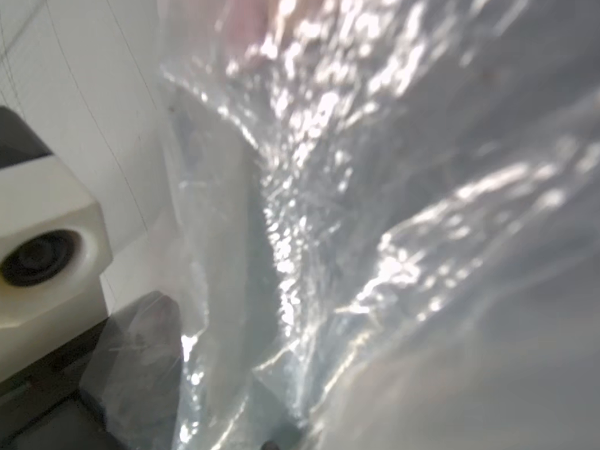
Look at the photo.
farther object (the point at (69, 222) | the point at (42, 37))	The point at (42, 37).
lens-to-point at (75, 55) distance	58.9 cm.
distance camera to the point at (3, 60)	54.0 cm.
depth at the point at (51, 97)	58.3 cm.
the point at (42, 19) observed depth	55.8 cm.
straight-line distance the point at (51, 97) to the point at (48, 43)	7.0 cm.
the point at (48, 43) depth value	56.7 cm.
